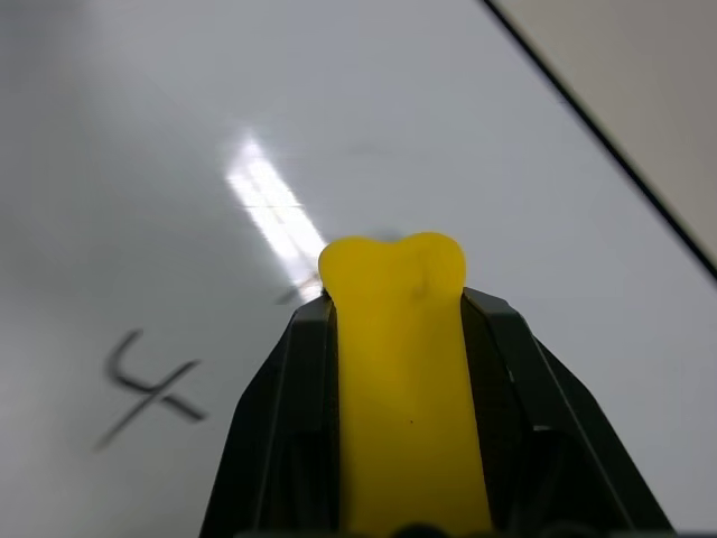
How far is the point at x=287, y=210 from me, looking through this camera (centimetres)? Maybe 12.5 centimetres.
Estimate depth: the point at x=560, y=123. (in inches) Depth: 5.6 inches.
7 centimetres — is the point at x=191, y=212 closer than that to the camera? No
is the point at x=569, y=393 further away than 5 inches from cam No
